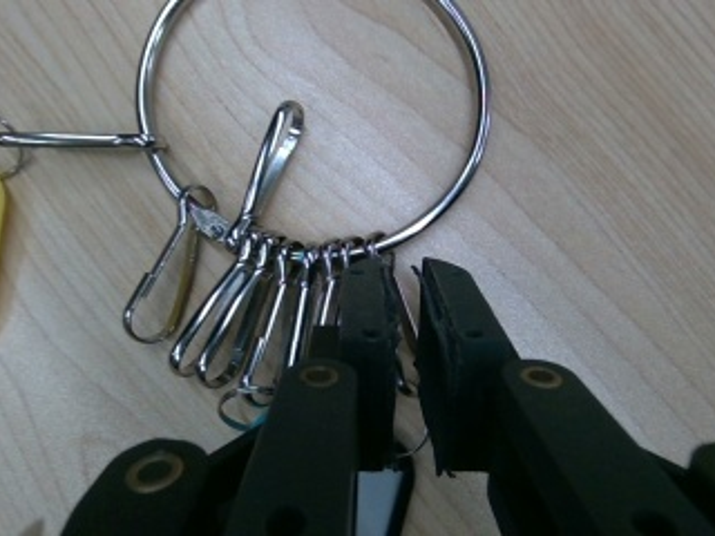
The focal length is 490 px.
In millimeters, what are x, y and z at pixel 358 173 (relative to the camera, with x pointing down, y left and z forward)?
(-24, 0, 121)

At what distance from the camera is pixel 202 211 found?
0.119 metres

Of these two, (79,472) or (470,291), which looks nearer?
(470,291)

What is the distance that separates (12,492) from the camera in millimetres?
114

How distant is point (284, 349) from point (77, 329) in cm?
5.1

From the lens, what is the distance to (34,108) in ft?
0.405

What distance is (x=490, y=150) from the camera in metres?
0.121

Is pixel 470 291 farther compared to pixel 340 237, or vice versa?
pixel 340 237

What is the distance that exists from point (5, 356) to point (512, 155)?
0.439 feet

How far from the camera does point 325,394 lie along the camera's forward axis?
0.066m

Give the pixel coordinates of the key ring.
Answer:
(470, 144)

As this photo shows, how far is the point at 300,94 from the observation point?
0.404 feet

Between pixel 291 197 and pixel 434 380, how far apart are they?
6.0 cm

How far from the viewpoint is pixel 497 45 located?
4.87 inches

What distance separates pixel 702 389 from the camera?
116mm

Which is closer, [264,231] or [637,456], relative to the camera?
[637,456]

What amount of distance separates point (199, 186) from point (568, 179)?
92mm

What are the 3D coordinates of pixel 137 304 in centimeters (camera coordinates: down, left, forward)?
(0.9, 5.4, 11.9)
